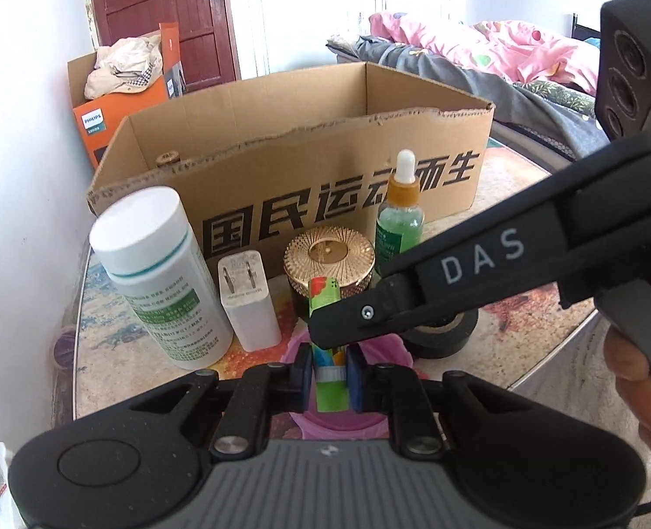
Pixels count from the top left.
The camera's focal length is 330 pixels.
delta depth the point at (344,92) vs the white charger plug @ (247,299)? Answer in a sentence.
The difference in camera distance, the point at (344,92) minus the white charger plug @ (247,299), is 8.4 inches.
delta depth the point at (518,348) vs the green lighter @ (329,384)? Answer in a sentence.
The difference in camera distance, the point at (518,348) minus the green lighter @ (329,384), is 2.5 inches.
delta depth the green dropper bottle @ (400,216) vs the white pill bottle @ (160,273)? Answer in a sentence.
The difference in camera distance, the green dropper bottle @ (400,216) minus the white pill bottle @ (160,273), is 2.5 inches.
delta depth the bed @ (500,59) vs the gold-lidded jar @ (329,256)? Answer in a sentence.
The difference in camera distance, the bed @ (500,59) minus the gold-lidded jar @ (329,256), is 17.9 inches.
delta depth the orange box @ (103,121) vs the open cardboard box @ (308,151)? Answer in a sentence.
The difference in camera distance, the orange box @ (103,121) minus the open cardboard box @ (308,151), is 32.0 inches.
